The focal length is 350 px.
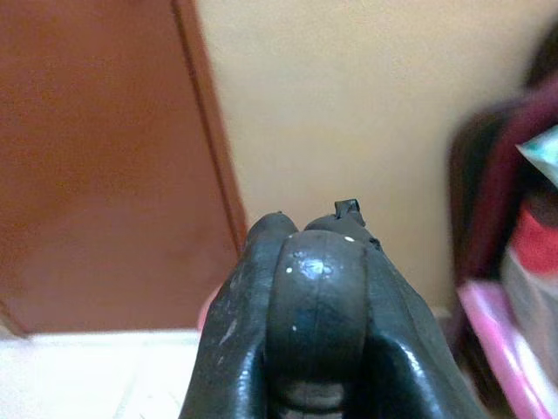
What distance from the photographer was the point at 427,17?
53.5 centimetres

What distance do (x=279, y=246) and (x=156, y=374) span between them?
1.001 meters

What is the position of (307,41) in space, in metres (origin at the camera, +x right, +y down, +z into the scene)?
(0.039, -0.259, 0.565)

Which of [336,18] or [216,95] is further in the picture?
[216,95]

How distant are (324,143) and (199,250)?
1.324 ft

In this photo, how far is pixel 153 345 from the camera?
97.6cm

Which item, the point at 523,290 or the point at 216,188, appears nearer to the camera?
the point at 523,290

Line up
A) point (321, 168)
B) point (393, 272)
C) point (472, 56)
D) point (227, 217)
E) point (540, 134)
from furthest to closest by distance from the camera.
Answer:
point (227, 217), point (321, 168), point (472, 56), point (540, 134), point (393, 272)

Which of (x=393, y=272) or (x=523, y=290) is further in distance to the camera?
(x=523, y=290)

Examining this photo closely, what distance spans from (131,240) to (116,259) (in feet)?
0.256

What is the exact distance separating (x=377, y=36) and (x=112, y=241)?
722 millimetres

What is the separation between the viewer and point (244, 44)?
57.8cm

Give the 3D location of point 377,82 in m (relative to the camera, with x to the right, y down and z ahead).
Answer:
(0.160, -0.204, 0.596)

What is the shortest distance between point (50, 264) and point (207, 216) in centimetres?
45.4

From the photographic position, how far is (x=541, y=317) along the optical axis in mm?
498

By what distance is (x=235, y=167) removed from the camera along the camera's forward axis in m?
0.725

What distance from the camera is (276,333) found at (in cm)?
5.6

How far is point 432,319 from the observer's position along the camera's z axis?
6.5cm

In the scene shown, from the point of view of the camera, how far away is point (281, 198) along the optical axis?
0.756m

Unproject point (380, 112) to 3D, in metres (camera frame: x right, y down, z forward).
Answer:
(0.172, -0.161, 0.623)

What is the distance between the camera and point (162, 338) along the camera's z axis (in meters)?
0.990

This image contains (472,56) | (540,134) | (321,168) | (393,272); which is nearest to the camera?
(393,272)

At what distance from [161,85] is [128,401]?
0.755m
